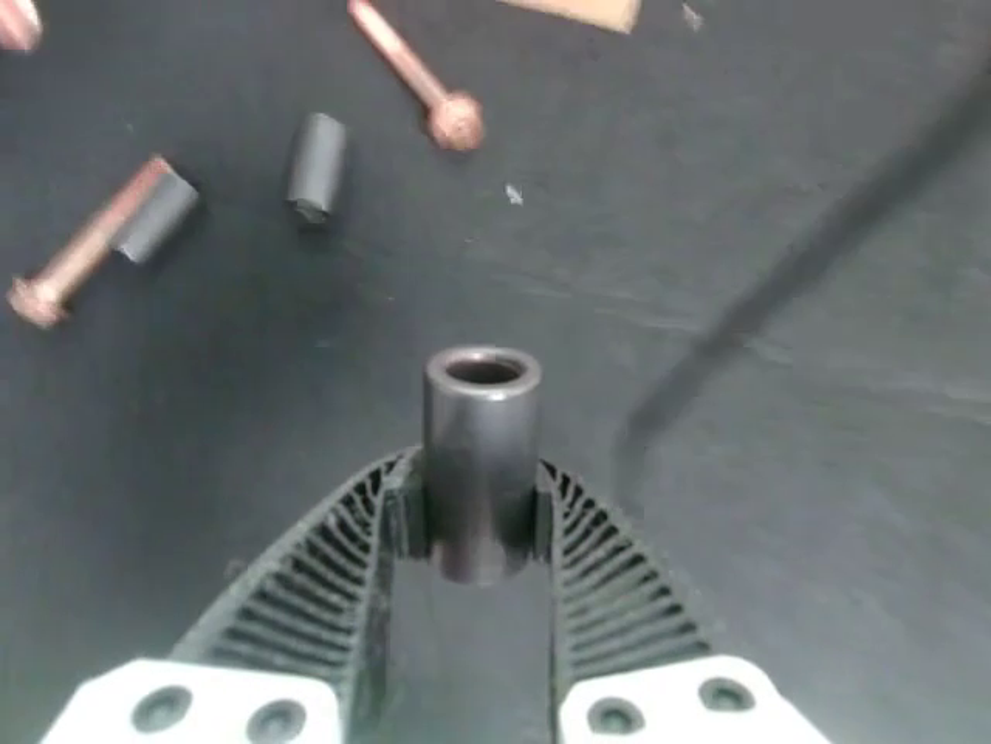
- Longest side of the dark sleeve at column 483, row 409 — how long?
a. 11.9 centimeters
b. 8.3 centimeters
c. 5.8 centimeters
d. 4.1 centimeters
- d.
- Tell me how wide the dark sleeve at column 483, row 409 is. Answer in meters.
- 0.019 meters.
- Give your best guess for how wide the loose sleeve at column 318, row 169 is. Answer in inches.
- 0.7 inches.
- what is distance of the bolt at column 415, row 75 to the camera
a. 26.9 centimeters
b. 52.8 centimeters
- a.
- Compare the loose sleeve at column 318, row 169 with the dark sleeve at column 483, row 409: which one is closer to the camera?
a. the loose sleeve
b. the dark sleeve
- b.
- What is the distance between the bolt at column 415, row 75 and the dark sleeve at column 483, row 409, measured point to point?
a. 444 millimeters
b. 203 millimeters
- b.
